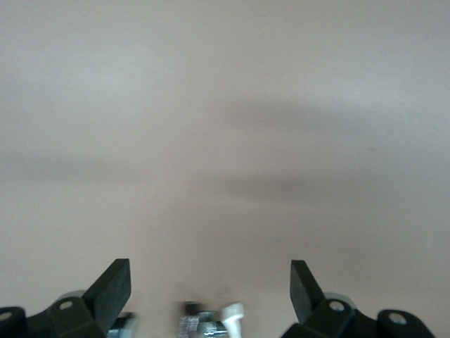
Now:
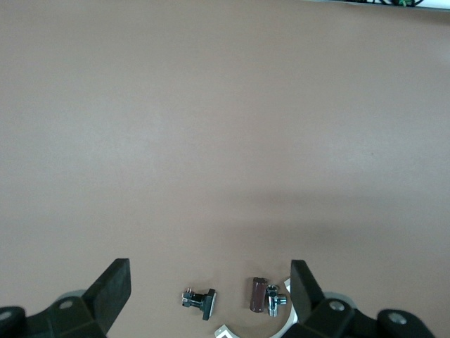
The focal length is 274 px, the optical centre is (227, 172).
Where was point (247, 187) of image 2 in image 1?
[180, 189]
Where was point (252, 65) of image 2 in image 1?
out of view
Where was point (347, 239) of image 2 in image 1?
[317, 262]
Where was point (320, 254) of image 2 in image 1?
[278, 279]
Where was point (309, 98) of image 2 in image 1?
[287, 52]
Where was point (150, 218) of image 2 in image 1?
[36, 224]
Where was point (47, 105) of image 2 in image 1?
out of view
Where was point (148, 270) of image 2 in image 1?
[41, 289]
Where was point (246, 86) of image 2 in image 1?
[181, 23]
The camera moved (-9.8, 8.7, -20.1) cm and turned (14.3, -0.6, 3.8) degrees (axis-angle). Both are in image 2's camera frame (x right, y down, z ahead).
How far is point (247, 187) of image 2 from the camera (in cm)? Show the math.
Same point in image 1: (180, 189)
Lens distortion: small
Without the rotation = (180, 189) rotated by (-14.3, 0.6, -3.8) degrees = (184, 263)
Disparity in y = 263 - 187 = 76 px
Pixels from centre = 263 - 172 = 91 px
Depth = (focal length * move down - pixels from centre * move ahead) / disparity = (274 * 8.7 - 91 * (-20.1)) / 76 = (2383.8 - (-1829.1)) / 76 = 4212.9 / 76 = 55.4 cm
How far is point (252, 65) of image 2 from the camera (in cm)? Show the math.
Same point in image 1: out of view, so can't triangulate
Depth by eye ~ 55.4 cm
